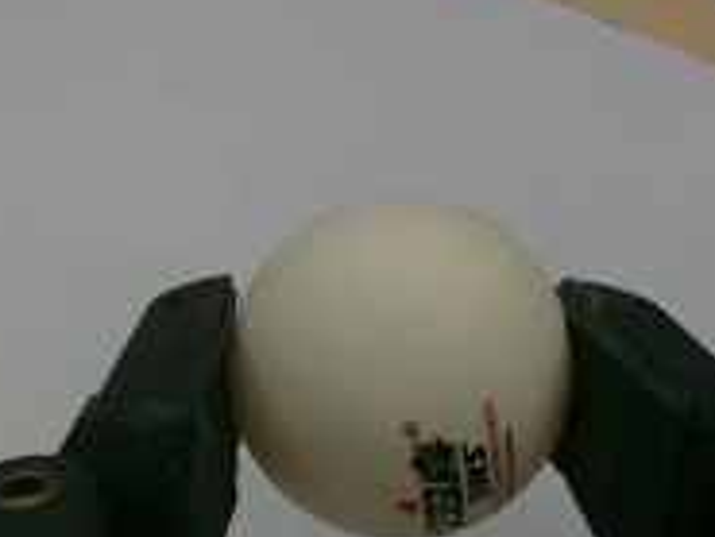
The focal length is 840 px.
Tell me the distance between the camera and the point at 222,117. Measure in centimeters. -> 29.0 centimeters
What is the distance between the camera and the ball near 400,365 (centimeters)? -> 7.6 centimeters
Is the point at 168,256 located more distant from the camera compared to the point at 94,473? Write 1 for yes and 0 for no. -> 1
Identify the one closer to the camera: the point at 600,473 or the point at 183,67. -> the point at 600,473
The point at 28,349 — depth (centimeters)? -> 22.8 centimeters
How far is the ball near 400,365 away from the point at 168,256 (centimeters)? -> 18.7 centimeters
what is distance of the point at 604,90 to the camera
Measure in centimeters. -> 32.0 centimeters
